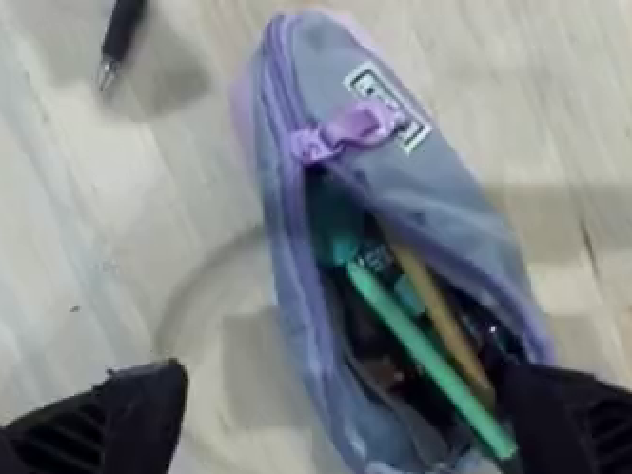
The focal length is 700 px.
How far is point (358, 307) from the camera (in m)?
0.34
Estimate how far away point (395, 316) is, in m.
0.32
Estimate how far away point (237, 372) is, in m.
0.37
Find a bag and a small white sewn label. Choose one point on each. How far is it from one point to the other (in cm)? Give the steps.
Bag: pixel (347, 149), depth ~ 25.1 cm
Small white sewn label: pixel (368, 84), depth ~ 28.5 cm
Offset across the image ~ 3.7 cm
Depth offset = 28.5 - 25.1 = 3.4 cm
Straight-line distance = sqrt(offset across the image**2 + depth offset**2) = sqrt(3.7**2 + 3.4**2) = 5.0 cm
